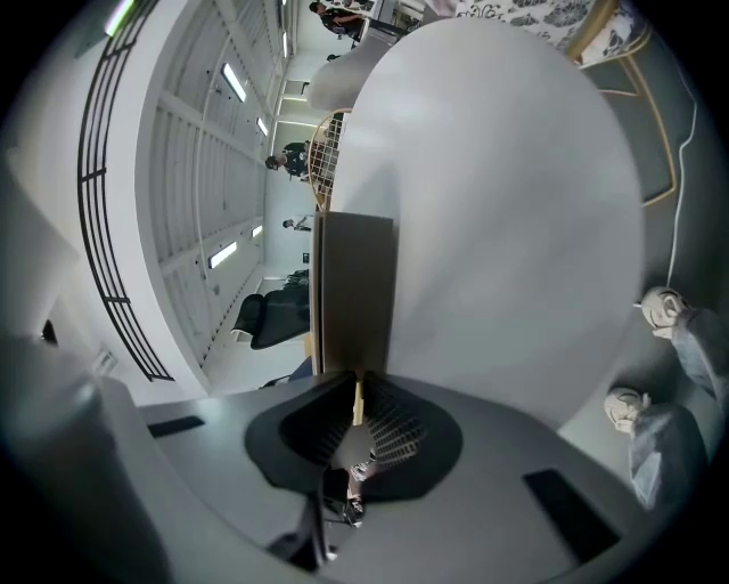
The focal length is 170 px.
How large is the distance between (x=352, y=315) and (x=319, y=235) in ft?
0.18

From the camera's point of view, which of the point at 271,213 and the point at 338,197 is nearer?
the point at 338,197

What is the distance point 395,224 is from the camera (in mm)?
110

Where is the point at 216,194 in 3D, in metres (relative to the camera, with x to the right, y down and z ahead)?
(-2.813, -1.805, 2.475)

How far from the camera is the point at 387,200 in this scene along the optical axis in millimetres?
119

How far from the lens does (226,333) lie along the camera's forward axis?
2.98 m

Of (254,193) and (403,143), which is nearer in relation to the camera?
(403,143)

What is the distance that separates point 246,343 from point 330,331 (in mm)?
3806

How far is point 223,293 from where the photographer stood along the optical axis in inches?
127.84

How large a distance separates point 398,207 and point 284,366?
3.34m

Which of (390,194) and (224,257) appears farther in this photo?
(224,257)

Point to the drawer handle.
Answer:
(358,403)

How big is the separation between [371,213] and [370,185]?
0.03 m

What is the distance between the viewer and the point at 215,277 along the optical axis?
9.337ft

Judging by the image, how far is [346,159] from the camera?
0.26m

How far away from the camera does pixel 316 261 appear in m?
0.10

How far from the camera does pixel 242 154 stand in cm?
302.0

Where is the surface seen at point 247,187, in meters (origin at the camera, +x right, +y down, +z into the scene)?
(-3.211, -2.801, 3.868)
